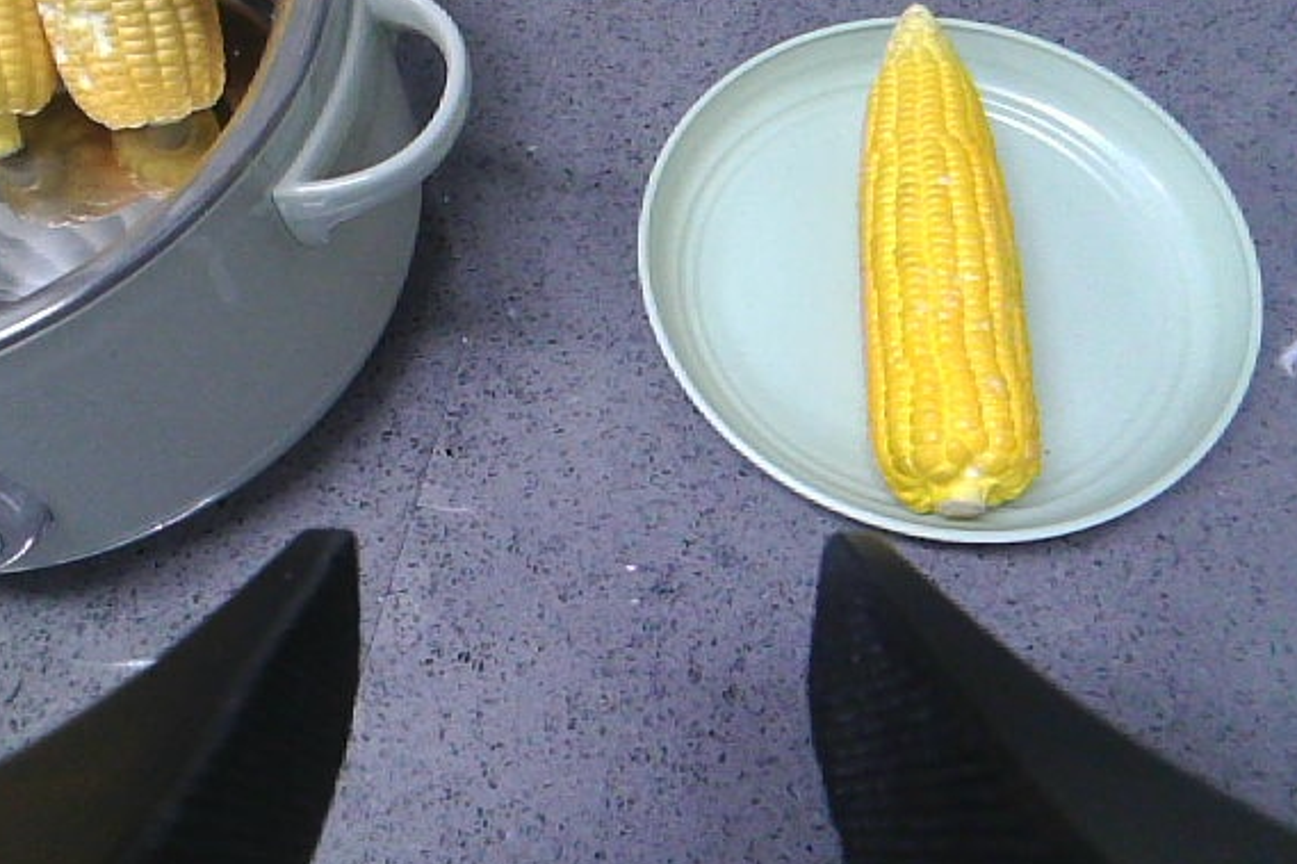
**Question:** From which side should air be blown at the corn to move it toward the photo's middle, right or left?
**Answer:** right

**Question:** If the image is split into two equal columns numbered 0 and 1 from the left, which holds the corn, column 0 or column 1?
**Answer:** column 1

